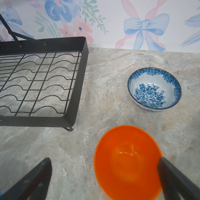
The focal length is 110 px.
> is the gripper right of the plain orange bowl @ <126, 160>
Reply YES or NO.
NO.
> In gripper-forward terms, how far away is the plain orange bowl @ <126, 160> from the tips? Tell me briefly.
About 85 millimeters along the axis.
